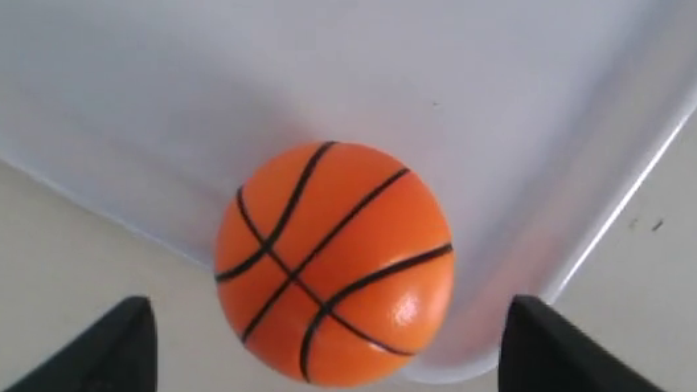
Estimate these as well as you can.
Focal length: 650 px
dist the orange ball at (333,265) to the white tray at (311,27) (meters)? 0.076 m
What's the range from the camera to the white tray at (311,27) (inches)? 7.3 in
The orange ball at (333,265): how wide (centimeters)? 5.4 cm
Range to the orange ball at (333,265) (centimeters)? 13.9 cm
